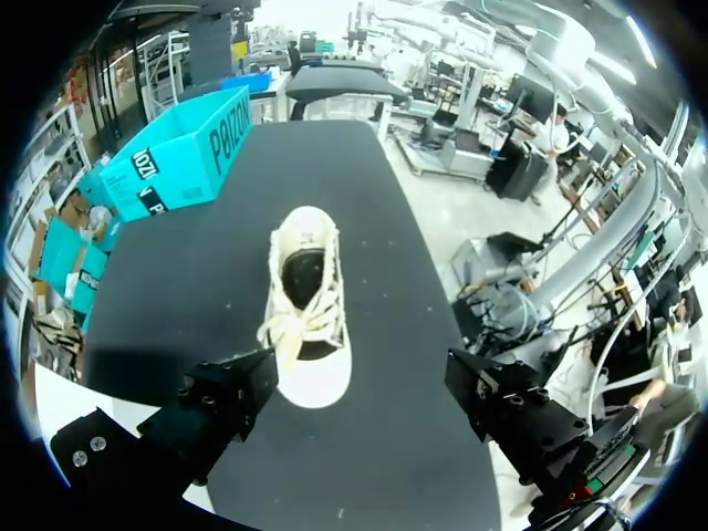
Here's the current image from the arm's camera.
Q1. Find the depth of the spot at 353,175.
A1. approximately 484 mm

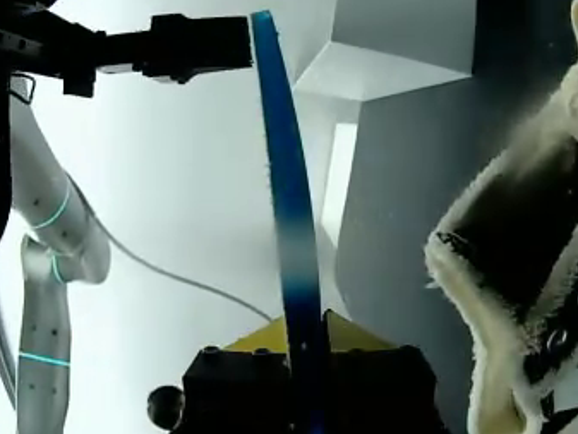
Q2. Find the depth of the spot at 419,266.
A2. approximately 375 mm

